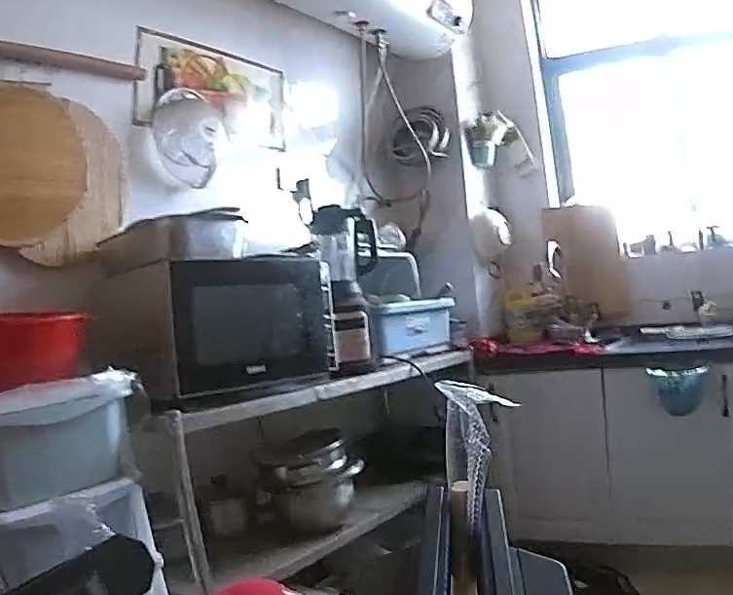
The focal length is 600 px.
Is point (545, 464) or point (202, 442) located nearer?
point (202, 442)

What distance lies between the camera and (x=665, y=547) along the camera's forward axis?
158.5 cm

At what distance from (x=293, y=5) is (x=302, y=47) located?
7.50 inches

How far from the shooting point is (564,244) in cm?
225.5

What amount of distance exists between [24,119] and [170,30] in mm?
559

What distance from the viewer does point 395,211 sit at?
2258 millimetres

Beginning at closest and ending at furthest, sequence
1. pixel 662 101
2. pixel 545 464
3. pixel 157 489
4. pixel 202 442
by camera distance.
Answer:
1. pixel 157 489
2. pixel 202 442
3. pixel 545 464
4. pixel 662 101

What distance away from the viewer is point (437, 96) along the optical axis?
224.7cm

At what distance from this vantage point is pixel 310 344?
1.284 m

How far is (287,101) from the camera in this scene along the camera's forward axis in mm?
1883

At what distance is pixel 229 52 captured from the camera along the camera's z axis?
66.59 inches

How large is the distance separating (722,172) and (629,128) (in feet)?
1.422

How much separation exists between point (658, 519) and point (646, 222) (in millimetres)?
1176

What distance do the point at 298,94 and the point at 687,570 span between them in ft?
6.492

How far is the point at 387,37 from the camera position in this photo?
2030 mm

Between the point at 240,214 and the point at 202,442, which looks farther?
the point at 202,442

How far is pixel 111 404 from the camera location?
93.3 cm

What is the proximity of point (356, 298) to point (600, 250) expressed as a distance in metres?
1.149

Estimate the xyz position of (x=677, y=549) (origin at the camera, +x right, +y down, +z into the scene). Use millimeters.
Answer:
(955, 781, 1561)

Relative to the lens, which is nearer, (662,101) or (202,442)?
(202,442)

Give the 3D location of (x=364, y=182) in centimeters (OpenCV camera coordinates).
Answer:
(-1.3, -42.0, 216.8)

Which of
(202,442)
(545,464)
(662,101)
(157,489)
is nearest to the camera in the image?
(157,489)

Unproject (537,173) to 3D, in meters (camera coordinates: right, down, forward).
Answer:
(0.686, -0.517, 2.346)
